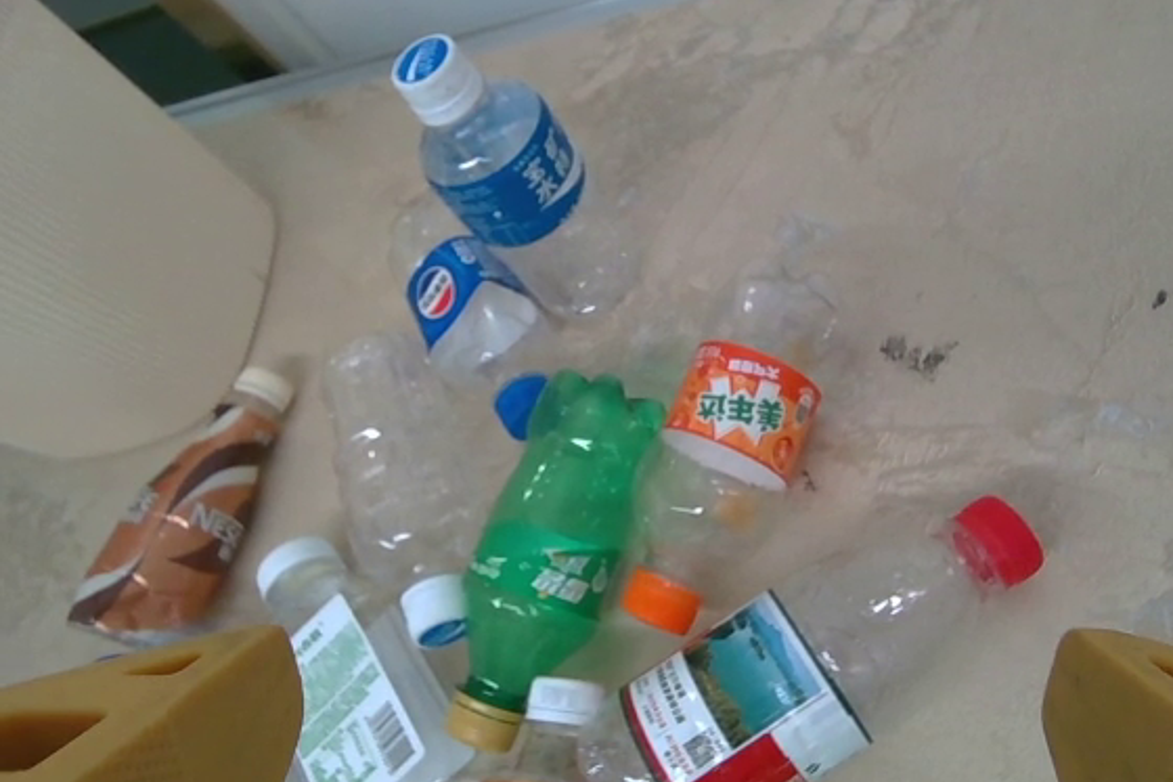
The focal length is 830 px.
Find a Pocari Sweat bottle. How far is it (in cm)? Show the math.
Location: (499, 158)
Edges: (457, 212), (568, 136)
Size in pixels = √((568 − 457)² + (212 − 136)²) = 135 px
Real size ≈ 6.0 cm
Depth = focal length × real size / size in pixels = 830 × 6.0 / 135 = 36.9 cm
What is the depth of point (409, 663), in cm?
36.3
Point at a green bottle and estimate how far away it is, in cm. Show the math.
Location: (560, 520)
Edges: (478, 745), (614, 377)
Size in pixels = √((614 − 478)² + (745 − 377)²) = 392 px
Real size ≈ 16.0 cm
Depth = focal length × real size / size in pixels = 830 × 16.0 / 392 = 33.9 cm
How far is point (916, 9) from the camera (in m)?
0.457
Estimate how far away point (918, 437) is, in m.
0.352
